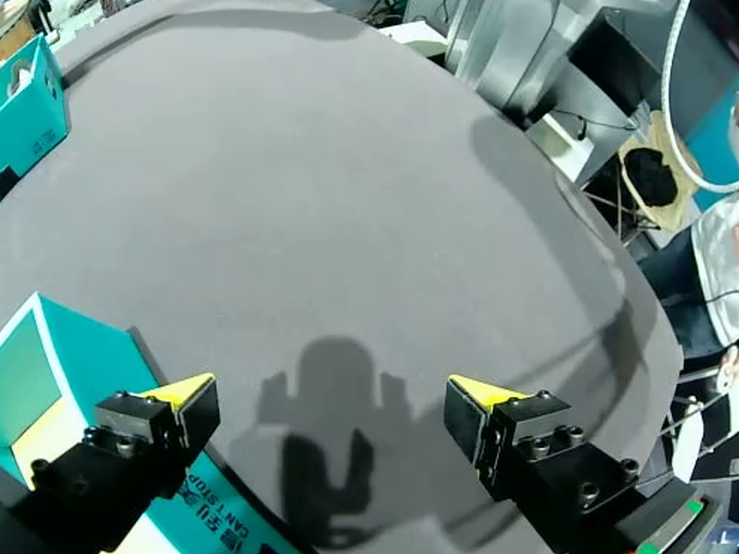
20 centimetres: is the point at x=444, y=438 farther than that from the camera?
yes
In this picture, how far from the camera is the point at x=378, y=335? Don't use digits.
thirty centimetres
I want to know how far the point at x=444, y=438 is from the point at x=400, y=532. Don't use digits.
eleven centimetres
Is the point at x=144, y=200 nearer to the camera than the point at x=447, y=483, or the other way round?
the point at x=447, y=483
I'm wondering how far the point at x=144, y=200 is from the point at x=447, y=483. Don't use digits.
forty-six centimetres
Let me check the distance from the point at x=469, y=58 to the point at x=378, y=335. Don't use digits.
seventy-eight centimetres
